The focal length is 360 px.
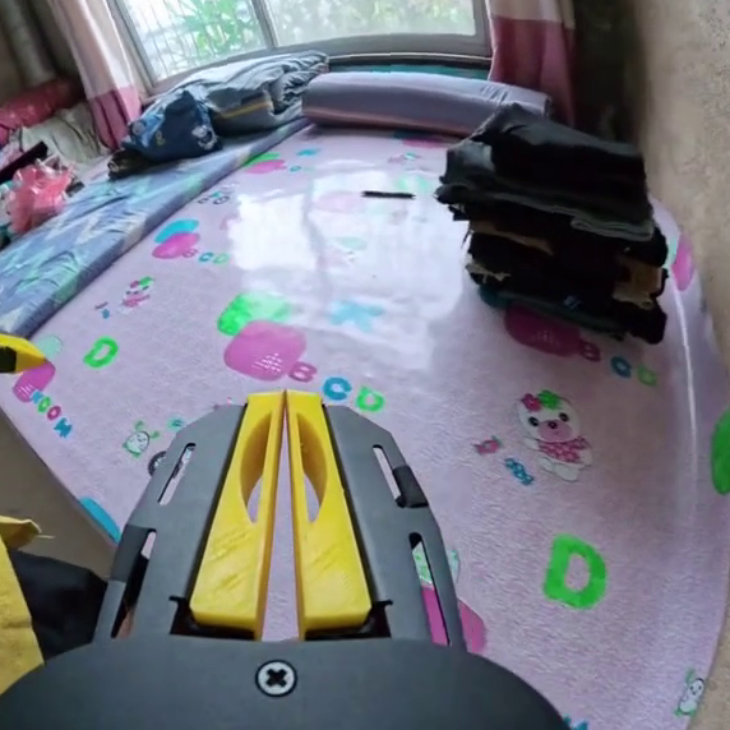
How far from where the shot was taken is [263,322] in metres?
0.637

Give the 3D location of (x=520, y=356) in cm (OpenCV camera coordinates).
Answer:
(25.1, -1.7, 56.7)

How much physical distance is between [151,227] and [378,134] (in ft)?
3.067

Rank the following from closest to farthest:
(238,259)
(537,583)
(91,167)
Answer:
(537,583), (238,259), (91,167)

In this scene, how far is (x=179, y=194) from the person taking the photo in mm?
1003

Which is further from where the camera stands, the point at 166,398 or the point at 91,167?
the point at 91,167

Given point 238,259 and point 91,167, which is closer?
point 238,259

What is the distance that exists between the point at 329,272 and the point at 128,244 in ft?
2.194

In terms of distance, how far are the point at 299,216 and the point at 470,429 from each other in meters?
0.687

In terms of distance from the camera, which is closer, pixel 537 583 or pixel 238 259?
pixel 537 583

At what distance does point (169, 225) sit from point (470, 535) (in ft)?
3.643

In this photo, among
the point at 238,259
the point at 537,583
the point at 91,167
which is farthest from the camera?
the point at 91,167

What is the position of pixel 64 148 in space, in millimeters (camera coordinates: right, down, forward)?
(-2040, -1701, 1737)

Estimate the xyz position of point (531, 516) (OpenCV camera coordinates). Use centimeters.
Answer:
(21.6, 17.7, 40.7)

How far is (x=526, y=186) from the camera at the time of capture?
44.3 centimetres

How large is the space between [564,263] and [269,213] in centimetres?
73.2

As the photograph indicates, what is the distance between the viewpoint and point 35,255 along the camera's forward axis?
91.2 cm

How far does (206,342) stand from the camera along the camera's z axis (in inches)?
24.13

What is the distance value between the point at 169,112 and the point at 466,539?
5.404ft

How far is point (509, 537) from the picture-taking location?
1.284ft

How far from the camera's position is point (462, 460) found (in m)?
0.458

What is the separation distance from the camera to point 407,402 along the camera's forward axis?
0.518m

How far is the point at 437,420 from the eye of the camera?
49.7 cm
